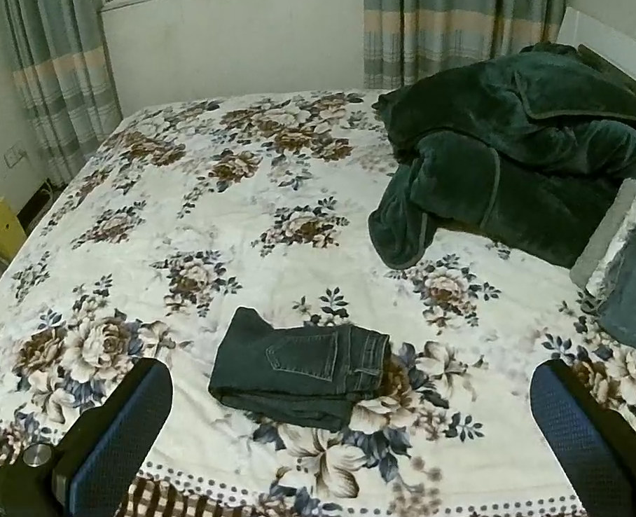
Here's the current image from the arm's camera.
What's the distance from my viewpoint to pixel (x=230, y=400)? It's 89.1 cm away.
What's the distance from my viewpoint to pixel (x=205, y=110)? It's 208.1 cm away.
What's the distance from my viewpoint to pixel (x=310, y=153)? It's 165.6 cm away.
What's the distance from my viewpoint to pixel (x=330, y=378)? It's 86.8 cm away.
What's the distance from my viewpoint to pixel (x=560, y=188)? It's 111.3 cm away.
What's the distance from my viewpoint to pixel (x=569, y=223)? It's 109.1 cm away.
